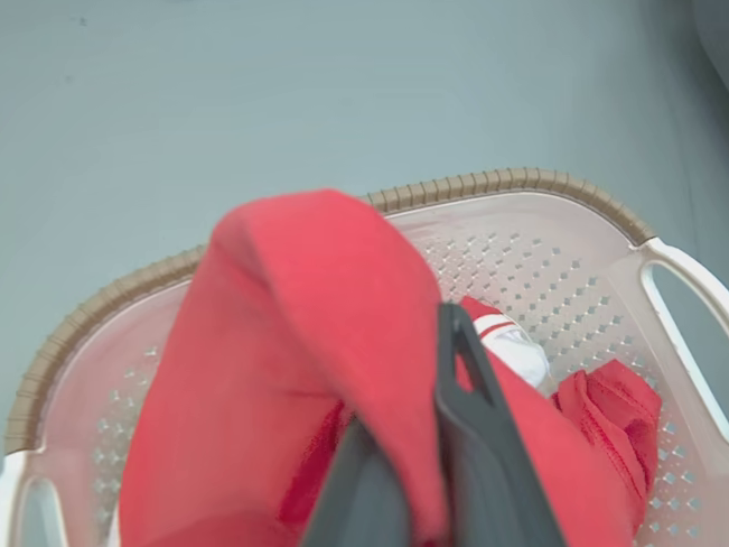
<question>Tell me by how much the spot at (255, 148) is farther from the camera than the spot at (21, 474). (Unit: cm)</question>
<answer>The distance from the camera to the spot at (255, 148) exceeds that to the spot at (21, 474) by 25.7 centimeters.</answer>
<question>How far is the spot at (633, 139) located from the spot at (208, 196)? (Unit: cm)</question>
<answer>A string stretched from the spot at (633, 139) to the spot at (208, 196) would measure 37.7 centimeters.</answer>
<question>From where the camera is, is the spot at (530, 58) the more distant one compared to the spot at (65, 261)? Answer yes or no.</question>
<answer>yes</answer>
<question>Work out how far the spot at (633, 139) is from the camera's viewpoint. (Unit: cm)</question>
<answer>The spot at (633, 139) is at a depth of 48.1 centimeters.</answer>
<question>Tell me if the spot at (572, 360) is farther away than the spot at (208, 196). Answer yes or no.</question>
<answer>no</answer>
